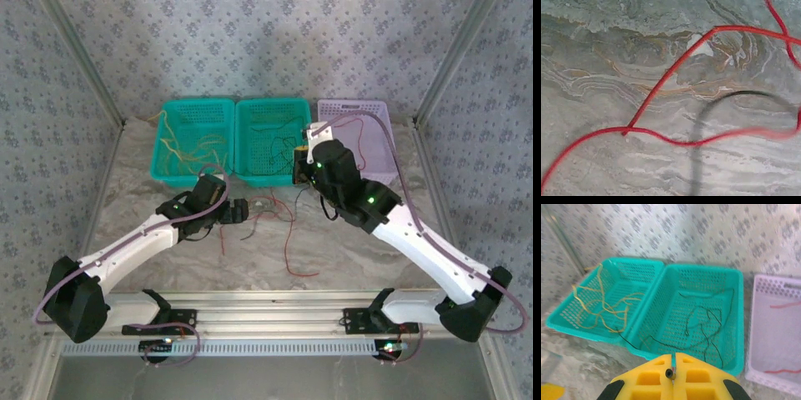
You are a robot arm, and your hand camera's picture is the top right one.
The range from the camera to the surface at (737, 89) is 10.0 in.
The estimated depth of the surface at (593, 167) from the camera is 8.3 in.
In this image, the depth of the surface at (622, 160) is roughly 8.5 in.
In camera coordinates, the surface at (769, 83) has a depth of 10.4 in.
